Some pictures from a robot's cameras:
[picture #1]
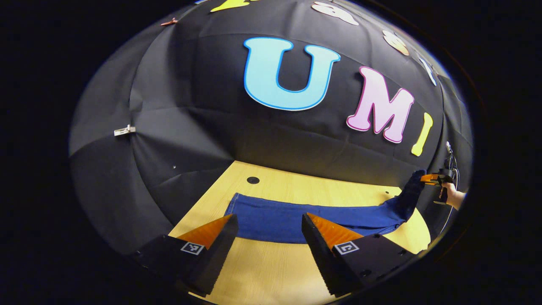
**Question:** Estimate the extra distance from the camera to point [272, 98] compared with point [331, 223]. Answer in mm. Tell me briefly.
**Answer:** 296 millimetres behind.

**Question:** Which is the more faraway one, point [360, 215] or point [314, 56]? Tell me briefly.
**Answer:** Point [360, 215], by depth.

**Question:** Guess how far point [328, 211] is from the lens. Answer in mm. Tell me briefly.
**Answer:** 386 millimetres, roughly.

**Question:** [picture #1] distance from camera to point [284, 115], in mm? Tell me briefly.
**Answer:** Maybe 441 millimetres.

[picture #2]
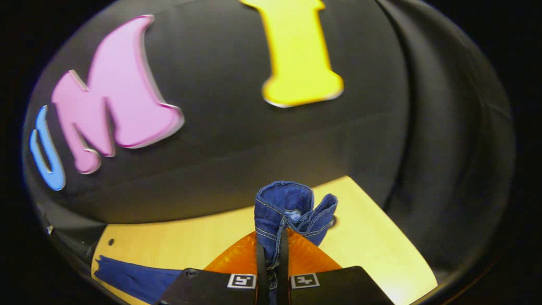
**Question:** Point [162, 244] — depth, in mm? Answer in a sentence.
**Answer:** I'd say 382 millimetres.

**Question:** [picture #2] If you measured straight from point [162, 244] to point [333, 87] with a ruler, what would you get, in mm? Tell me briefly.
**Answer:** 746 millimetres

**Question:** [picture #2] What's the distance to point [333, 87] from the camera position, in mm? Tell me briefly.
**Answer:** Estimated at 378 millimetres.

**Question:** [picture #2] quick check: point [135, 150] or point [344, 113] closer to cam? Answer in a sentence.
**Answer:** Pretty sure it's point [135, 150].

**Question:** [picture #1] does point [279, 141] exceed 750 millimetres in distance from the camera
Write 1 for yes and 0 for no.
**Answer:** 0

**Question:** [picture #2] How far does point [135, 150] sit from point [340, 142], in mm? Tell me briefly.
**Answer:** About 591 millimetres.

